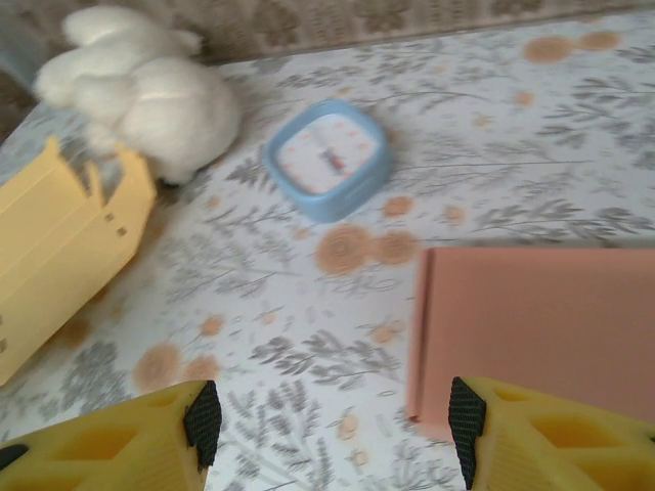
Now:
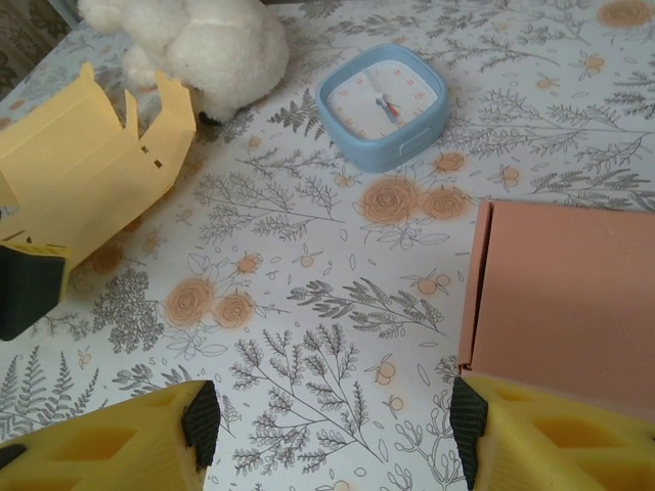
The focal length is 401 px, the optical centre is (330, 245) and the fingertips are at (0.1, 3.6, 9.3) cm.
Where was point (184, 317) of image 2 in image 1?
[152, 386]
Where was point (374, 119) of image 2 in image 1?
[320, 172]
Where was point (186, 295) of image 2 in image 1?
[153, 363]
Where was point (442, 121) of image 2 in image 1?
[385, 168]
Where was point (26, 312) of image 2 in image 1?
out of view
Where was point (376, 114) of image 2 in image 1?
[321, 167]
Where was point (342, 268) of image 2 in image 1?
[301, 322]
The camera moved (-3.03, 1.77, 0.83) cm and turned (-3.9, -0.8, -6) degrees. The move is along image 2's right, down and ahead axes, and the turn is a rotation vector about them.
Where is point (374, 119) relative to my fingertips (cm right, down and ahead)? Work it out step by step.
Same point in image 1: (320, 172)
Lens distortion: small
Without the rotation = (320, 172) rotated by (3.9, 0.8, 6) degrees = (335, 143)
Disparity in x = 335 - 374 = -39 px
Pixels from centre = 335 - 330 = 5 px
Depth = (focal length × move right - pixels from centre × move ahead) / disparity = (401 × (-3.03) - 5 × 0.83) / (-39) = (-1215.03 - 4.15) / (-39) = -1219.18 / (-39) = 31.3 cm
Right of the camera = (x - centre x) × depth / focal length = (374 - 330) × 31.3 / 401 = 3.4 cm
Down from the camera = (y - centre y) × depth / focal length = (119 - 245) × 31.3 / 401 = -9.8 cm
Offset = (right, down, depth) - fingertips = (3.4, -9.8, 31.3) - (0.1, 3.6, 9.3) = (3.3, -13.4, 22.0) cm
Would closing now pinch that exact spot? no
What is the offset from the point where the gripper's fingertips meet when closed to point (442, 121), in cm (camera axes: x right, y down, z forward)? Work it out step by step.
Same point in image 1: (385, 168)
Lens distortion: small
Without the rotation = (385, 168) rotated by (3.9, 0.8, 6) degrees = (401, 146)
Disparity in x = 401 - 442 = -41 px
Pixels from centre = 401 - 330 = 71 px
Depth = (focal length × move right - pixels from centre × move ahead) / disparity = (401 × (-3.03) - 71 × 0.83) / (-41) = (-1215.03 - 58.93) / (-41) = -1273.96 / (-41) = 31.1 cm
Right of the camera = (x - centre x) × depth / focal length = (442 - 330) × 31.1 / 401 = 8.7 cm
Down from the camera = (y - centre y) × depth / focal length = (121 - 245) × 31.1 / 401 = -9.6 cm
Offset = (right, down, depth) - fingertips = (8.7, -9.6, 31.1) - (0.1, 3.6, 9.3) = (8.6, -13.2, 21.8) cm
Would closing now pinch that exact spot? no
